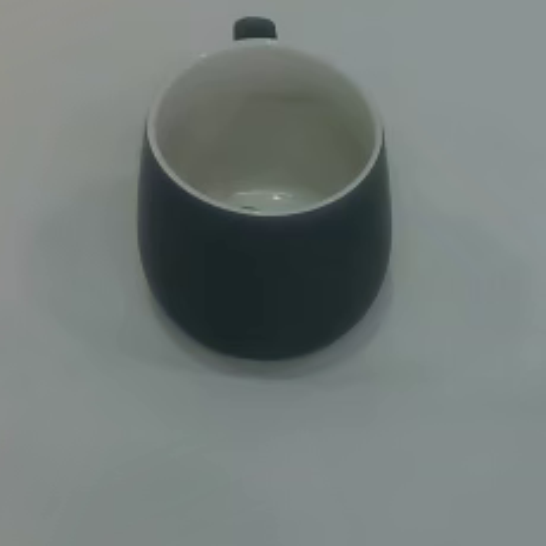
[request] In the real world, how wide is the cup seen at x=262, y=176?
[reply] 3.5 inches.
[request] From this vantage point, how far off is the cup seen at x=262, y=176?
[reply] 22.7 inches.
